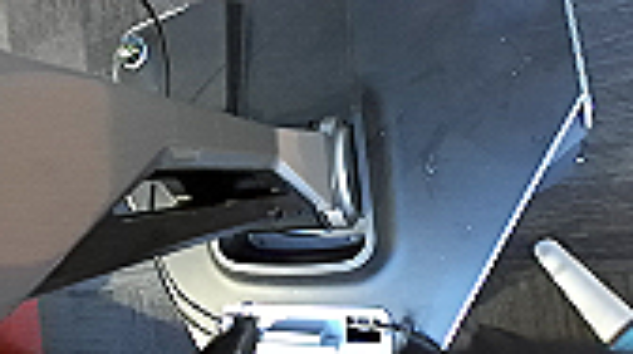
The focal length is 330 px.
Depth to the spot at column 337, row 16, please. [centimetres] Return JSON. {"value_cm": 46.8}
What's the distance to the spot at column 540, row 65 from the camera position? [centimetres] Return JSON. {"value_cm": 35.1}
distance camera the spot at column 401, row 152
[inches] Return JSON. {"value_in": 15.4}
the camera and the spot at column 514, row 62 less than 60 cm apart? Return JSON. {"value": true}
